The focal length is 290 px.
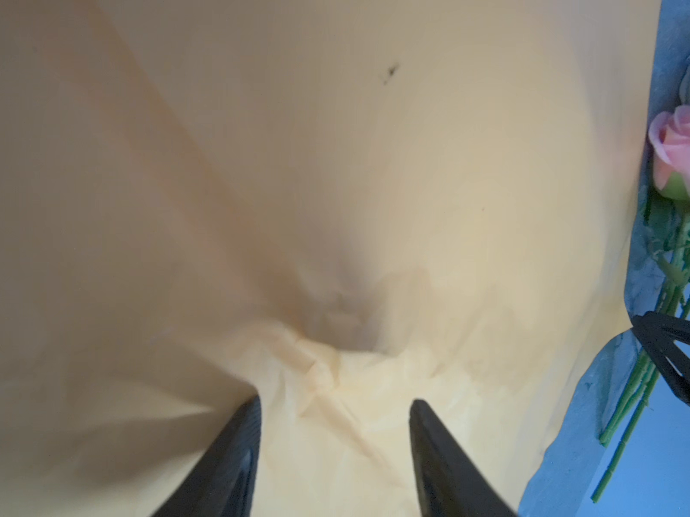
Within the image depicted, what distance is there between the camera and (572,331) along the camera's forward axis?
9.12 inches

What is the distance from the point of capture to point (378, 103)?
0.090 meters

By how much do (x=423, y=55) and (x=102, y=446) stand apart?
0.465 ft

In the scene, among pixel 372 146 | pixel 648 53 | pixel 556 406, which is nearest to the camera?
pixel 372 146

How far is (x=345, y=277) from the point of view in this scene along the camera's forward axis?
0.344 ft

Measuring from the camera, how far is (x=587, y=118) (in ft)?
0.502

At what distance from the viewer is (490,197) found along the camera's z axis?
0.126m

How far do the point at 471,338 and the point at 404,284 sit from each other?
0.053 metres

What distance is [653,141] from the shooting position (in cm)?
21.1

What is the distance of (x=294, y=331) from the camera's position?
99 mm

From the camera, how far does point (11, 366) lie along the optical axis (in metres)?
0.060

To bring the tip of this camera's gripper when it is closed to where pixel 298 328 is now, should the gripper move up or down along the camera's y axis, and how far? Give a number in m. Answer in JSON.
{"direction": "up", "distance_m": 0.027}

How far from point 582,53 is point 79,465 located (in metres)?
0.232

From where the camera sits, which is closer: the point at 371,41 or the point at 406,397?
the point at 371,41

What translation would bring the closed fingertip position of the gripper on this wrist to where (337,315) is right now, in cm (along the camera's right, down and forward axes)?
(0.4, -3.0, 1.3)

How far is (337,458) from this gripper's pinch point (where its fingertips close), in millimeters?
49

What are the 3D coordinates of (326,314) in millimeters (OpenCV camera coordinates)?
(-7, 19, 105)

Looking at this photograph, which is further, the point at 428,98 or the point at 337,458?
the point at 337,458

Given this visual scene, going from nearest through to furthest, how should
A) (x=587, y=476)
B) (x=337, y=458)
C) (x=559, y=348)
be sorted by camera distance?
(x=337, y=458)
(x=559, y=348)
(x=587, y=476)

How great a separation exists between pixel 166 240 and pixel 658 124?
31.8 cm

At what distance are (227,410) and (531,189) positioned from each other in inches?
6.01

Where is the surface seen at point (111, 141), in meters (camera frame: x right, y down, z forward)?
(-0.051, -0.024, 0.059)

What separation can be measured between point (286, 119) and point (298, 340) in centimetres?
6.6

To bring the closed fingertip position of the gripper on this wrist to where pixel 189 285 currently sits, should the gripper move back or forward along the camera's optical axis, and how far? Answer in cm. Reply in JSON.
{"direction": "back", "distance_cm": 1.8}

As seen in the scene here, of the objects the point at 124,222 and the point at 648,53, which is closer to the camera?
the point at 124,222

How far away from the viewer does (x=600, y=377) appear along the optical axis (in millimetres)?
342

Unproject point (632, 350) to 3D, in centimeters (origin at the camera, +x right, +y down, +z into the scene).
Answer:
(37.6, 11.3, 40.8)
